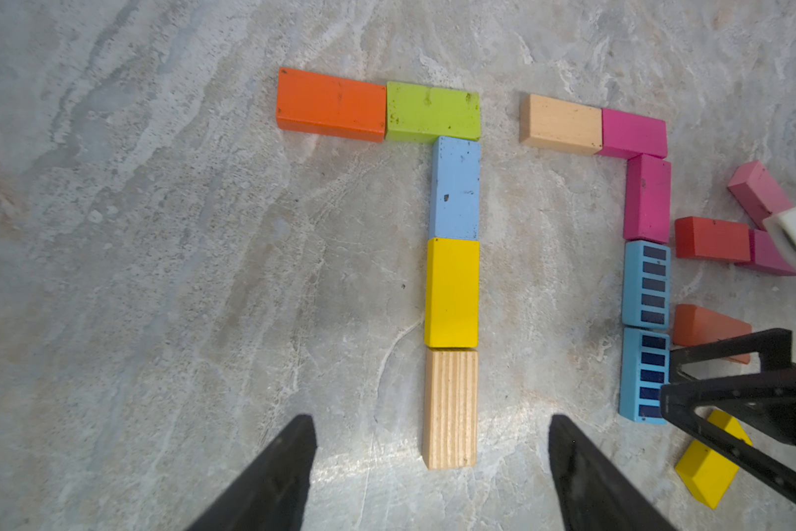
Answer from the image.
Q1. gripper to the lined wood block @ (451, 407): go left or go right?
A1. It's right for the lined wood block @ (451, 407).

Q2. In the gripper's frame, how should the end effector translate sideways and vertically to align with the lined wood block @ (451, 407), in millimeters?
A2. The gripper should go 10 mm right and 79 mm down.

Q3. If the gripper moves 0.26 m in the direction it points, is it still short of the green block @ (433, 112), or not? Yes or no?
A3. no

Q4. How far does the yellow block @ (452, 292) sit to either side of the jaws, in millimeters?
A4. Best guess: 12 mm right.

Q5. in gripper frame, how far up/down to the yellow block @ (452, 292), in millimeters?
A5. In the gripper's frame, the vertical correction needed to align with the yellow block @ (452, 292) is 28 mm down.

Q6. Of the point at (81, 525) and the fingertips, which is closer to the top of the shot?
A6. The fingertips are closer to the top edge than the point at (81, 525).

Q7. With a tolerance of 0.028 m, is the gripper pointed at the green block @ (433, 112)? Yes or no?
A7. no

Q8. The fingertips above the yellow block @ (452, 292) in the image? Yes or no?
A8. No.

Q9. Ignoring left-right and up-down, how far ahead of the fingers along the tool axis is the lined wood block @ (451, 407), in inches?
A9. Around 2.7 in forward.

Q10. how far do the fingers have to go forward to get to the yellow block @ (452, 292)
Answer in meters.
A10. 0.102 m.

